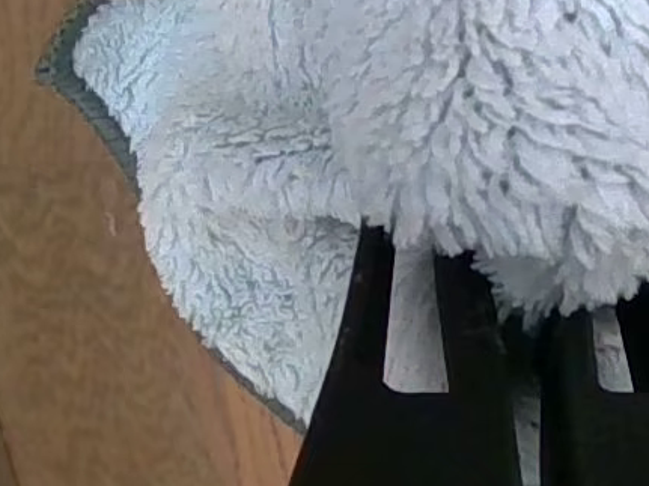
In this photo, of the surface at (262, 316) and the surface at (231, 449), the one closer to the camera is the surface at (262, 316).
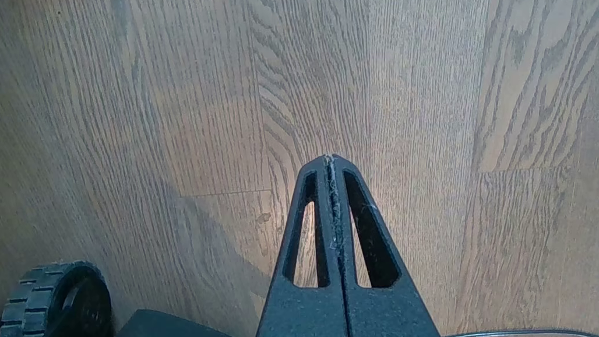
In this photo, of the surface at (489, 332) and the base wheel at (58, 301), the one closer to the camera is the base wheel at (58, 301).
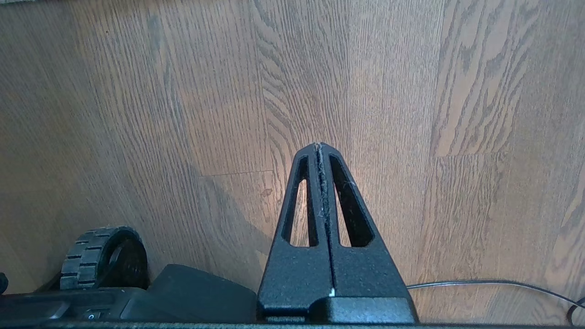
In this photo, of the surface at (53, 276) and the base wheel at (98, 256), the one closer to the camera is the base wheel at (98, 256).
